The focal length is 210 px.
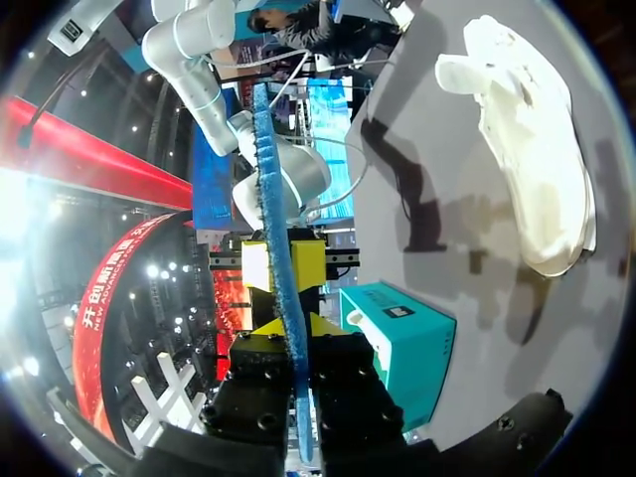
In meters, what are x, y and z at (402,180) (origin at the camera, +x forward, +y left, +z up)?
(0.460, -0.220, 0.139)

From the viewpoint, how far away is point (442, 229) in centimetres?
33.4

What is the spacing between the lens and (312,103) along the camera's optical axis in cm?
213.1

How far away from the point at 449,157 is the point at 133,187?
4752mm

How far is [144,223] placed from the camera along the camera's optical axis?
3.993 metres

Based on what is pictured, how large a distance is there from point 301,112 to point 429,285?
260.1 cm

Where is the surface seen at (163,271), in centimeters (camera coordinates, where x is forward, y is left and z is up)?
(448.3, 388.9, -88.8)

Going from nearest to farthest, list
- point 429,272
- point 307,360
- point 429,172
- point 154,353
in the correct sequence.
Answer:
point 307,360 → point 429,172 → point 429,272 → point 154,353

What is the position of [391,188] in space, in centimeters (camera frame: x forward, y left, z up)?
(52.8, -21.4, 13.4)

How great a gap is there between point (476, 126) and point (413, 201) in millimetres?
238

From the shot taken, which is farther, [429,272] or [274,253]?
[429,272]

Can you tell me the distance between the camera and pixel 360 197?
2.621ft

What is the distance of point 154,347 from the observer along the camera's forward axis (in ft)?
11.822

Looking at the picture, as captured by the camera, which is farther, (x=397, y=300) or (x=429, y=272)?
(x=397, y=300)

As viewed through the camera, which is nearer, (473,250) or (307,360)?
(307,360)

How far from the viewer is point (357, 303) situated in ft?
1.571

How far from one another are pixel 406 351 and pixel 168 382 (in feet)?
19.606

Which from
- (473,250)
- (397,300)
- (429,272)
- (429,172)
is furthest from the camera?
(397,300)

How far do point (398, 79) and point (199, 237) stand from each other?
671.7cm

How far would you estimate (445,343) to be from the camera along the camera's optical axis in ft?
0.932

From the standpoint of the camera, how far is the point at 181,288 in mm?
5149

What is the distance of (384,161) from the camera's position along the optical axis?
54.7cm

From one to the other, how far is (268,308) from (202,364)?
7.385 metres
